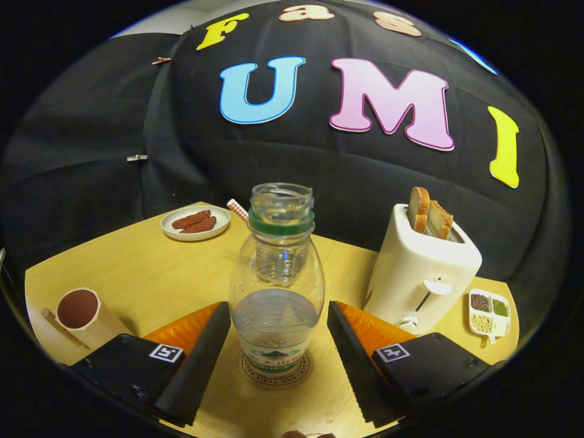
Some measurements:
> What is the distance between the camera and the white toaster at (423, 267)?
168 millimeters
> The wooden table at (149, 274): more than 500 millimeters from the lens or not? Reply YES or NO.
NO
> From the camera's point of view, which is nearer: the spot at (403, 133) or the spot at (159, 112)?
the spot at (403, 133)
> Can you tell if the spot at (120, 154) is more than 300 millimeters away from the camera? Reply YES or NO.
YES
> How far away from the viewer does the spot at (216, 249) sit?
436 millimeters
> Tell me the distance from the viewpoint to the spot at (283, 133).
528 millimeters
